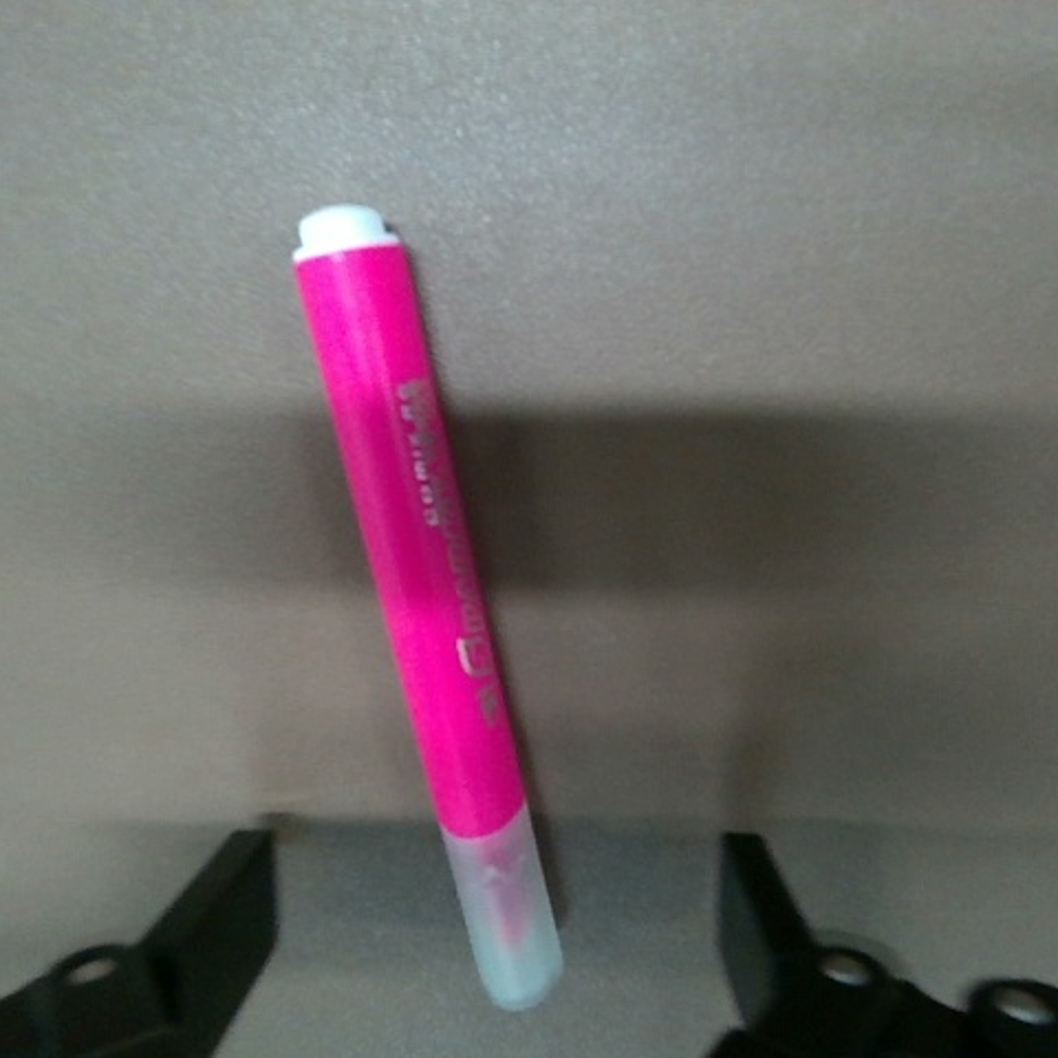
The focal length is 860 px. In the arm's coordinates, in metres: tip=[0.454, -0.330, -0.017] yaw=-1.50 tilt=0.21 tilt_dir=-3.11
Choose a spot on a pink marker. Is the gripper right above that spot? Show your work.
Pink marker: at (417, 660)
Spot straight below the gripper: (497, 861)
Offset right in the picture ≈ -0.009 m
Offset up in the picture ≈ 0.052 m
Picture right, in the arm's axes = (cos(yaw), sin(yaw)) = (cos(-1.50), sin(-1.50)) = (0.071, -0.997)
Picture up, in the arm's axes = (-sin(yaw), cos(yaw)) = (0.997, 0.071)
Move = offset right · picture right + offset up · picture up = -0.009 · (0.071, -0.997) + 0.052 · (0.997, 0.071) = (0.051, 0.013) m
New position = tip + move = (0.454, -0.330) + (0.051, 0.013) = (0.505, -0.317) m
Distance to move = √(0.051² + 0.013²) = 0.053 m
Lined up (within 0.02 m)? 0.053 ≥ 0.02, so no
